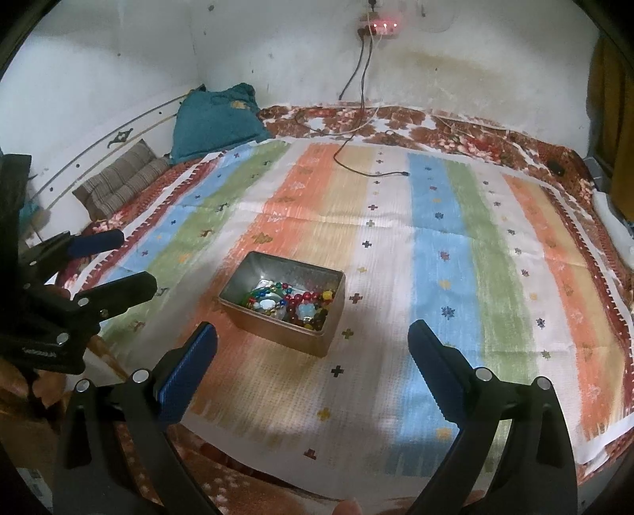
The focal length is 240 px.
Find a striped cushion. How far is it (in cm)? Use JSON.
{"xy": [119, 182], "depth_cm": 64.0}
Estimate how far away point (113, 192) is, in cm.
62.0
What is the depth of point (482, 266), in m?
0.36
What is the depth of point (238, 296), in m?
0.33
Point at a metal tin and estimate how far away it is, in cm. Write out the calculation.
Pixel: (234, 295)
Endpoints: (268, 340), (295, 260)
Span in pixels = √((295 − 268)² + (340 − 260)²) = 84 px
Real span ≈ 11.3 cm
Distance = focal length × real span / span in pixels = 240 × 11.3 / 84 = 32.3 cm
